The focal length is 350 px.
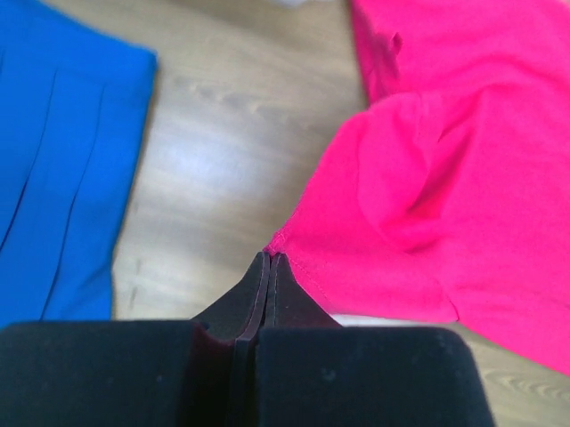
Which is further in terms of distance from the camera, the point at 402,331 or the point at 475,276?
the point at 475,276

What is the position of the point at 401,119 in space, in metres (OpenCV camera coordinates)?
(0.110, -0.095, 0.336)

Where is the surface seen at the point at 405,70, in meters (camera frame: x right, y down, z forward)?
(0.122, -0.152, 0.358)

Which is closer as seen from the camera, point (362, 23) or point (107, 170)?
point (107, 170)

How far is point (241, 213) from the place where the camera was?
362mm

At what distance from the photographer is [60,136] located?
0.31 meters

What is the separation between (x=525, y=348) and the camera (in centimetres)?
41.3

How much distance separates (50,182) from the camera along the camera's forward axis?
1.020 feet

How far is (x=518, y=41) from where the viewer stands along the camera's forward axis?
0.38 m

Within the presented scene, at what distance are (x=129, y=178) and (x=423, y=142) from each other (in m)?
0.29

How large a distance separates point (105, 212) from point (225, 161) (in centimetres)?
12.3

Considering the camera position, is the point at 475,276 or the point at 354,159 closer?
the point at 354,159

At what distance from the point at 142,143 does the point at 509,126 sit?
39.5 cm

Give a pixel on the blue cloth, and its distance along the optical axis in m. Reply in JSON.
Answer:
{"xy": [63, 161], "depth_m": 0.311}

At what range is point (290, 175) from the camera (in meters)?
0.37

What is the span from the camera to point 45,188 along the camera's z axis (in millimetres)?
311

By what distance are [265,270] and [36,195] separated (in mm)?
292

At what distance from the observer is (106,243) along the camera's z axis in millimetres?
326

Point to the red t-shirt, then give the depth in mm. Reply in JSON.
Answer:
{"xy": [445, 178], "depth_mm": 369}
